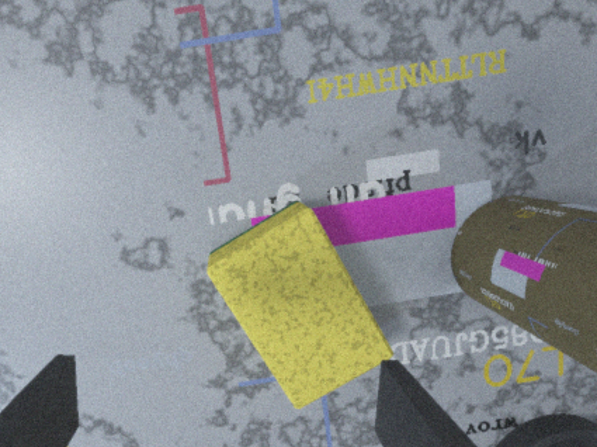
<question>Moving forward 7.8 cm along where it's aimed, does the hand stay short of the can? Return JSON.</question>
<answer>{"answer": false}</answer>
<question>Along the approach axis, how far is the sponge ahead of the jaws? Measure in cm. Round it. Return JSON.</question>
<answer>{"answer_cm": 10}</answer>
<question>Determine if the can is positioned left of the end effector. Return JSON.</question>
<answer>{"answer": false}</answer>
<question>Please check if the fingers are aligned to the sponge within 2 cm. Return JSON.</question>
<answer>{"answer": false}</answer>
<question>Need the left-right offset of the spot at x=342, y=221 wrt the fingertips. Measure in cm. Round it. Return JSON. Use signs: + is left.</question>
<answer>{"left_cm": -6}</answer>
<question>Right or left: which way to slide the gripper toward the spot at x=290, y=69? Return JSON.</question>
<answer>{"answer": "right"}</answer>
